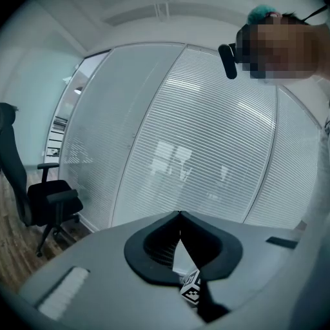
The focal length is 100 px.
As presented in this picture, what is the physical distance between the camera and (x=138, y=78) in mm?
761

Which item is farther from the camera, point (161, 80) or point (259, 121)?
point (161, 80)

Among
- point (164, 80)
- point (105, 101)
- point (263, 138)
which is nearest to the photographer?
point (263, 138)

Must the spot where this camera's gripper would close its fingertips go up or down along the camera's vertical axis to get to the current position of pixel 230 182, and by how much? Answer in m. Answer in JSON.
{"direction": "down", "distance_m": 0.079}

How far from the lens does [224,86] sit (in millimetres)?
608

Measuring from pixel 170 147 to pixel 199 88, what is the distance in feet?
1.877

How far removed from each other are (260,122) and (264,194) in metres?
0.619

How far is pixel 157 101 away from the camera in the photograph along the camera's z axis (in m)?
0.732

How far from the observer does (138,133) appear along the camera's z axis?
2.519 feet

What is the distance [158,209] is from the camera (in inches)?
29.74

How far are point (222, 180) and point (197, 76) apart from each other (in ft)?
3.038

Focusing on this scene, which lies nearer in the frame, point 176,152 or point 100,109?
point 176,152

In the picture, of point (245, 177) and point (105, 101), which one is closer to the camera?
point (245, 177)

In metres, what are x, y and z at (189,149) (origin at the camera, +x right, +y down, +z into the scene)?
(0.177, -0.112, 0.693)

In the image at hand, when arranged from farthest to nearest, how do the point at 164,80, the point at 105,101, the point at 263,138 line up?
the point at 105,101 > the point at 164,80 > the point at 263,138

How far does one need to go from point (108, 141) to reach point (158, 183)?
0.590 meters

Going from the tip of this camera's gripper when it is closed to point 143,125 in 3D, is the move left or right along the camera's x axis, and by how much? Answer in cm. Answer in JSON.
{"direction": "left", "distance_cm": 19.6}

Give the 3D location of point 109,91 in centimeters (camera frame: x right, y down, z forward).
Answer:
(-61.4, -77.8, 82.9)

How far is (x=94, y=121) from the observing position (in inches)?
33.94

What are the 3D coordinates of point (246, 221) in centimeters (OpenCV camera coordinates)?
(68.1, 49.2, 59.0)

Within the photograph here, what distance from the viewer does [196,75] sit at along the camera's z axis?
655 mm

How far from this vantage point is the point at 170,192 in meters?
0.731

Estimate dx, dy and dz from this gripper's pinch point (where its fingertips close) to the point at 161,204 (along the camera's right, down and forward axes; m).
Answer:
(-0.053, 0.265, 0.640)

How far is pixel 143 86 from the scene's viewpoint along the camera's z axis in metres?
0.749

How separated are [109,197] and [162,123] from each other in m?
0.817

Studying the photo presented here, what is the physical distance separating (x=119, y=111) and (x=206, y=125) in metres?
0.770

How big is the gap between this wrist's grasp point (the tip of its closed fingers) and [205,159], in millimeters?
629
